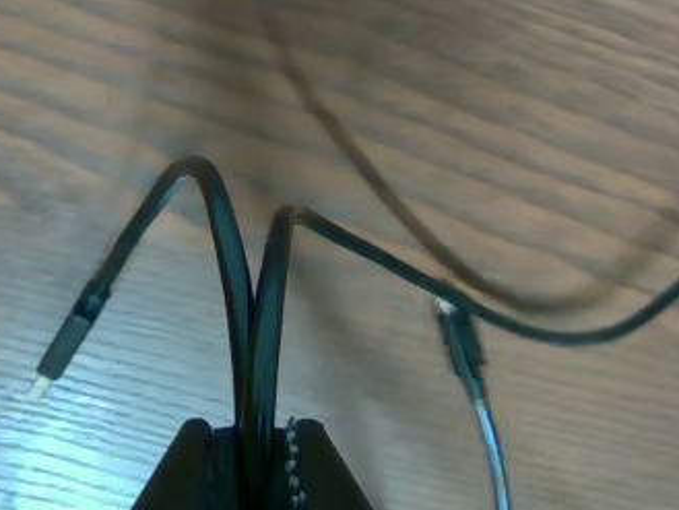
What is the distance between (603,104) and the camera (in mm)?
229

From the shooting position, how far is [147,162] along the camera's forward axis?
0.202m

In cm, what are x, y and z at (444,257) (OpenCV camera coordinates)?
(3.3, 0.0, 22.3)

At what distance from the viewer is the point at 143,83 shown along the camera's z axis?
20.0 centimetres

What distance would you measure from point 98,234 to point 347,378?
0.092m

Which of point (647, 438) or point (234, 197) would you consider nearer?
point (234, 197)

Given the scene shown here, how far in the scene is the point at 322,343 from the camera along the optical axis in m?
0.218

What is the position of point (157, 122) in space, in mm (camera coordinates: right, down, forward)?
(-57, -41, 202)

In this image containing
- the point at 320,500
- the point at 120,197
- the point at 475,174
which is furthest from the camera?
the point at 475,174

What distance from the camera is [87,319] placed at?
0.203m

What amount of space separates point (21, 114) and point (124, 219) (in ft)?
0.148

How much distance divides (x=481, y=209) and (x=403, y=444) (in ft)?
0.265

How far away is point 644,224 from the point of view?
0.774ft

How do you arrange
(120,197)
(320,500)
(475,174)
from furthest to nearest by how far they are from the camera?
1. (475,174)
2. (120,197)
3. (320,500)

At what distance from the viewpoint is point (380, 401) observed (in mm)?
223

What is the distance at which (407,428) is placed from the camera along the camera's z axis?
22.6 cm

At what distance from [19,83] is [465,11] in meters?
0.142

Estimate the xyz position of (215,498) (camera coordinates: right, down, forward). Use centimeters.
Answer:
(-1.5, 2.8, 7.8)

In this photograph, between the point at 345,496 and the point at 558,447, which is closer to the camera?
the point at 345,496

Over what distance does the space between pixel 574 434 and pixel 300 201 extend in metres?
0.121

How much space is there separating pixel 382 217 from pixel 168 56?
0.277 feet

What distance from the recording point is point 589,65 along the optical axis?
227mm
